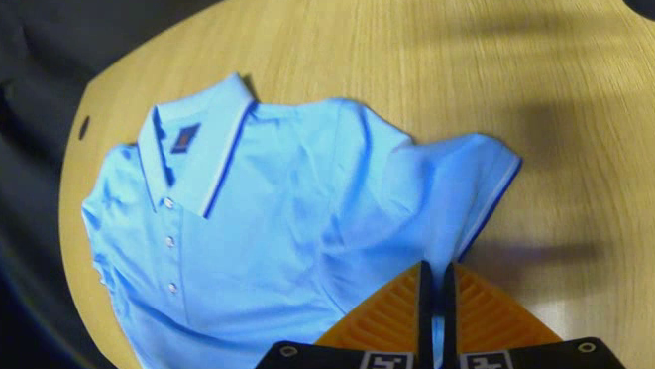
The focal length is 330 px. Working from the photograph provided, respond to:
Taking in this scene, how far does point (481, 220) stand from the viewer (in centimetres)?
14.2

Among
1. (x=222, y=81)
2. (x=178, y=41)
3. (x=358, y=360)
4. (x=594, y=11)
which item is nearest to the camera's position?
(x=358, y=360)

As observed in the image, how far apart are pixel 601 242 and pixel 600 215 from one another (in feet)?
0.052

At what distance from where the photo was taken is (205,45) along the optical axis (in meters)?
0.317

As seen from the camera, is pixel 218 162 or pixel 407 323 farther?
pixel 218 162

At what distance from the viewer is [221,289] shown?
0.210m

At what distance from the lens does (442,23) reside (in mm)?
183

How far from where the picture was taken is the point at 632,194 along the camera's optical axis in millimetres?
105

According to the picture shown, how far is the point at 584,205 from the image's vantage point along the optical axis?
119 mm

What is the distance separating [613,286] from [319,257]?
6.23 inches

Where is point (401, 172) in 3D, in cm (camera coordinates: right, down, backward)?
(4.0, -0.7, -16.8)

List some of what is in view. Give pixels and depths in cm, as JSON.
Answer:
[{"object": "light blue polo shirt", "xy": [262, 221], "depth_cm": 20.5}, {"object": "wooden table", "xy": [638, 162], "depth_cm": 10.5}]

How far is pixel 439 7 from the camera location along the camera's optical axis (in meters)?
0.187

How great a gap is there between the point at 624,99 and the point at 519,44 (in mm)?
79

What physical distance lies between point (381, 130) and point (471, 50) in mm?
83

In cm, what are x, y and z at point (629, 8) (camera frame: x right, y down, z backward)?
(20.3, -13.6, -11.2)

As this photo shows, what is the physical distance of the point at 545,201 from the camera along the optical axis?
13.0 centimetres

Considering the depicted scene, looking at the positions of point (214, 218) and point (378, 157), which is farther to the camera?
point (214, 218)
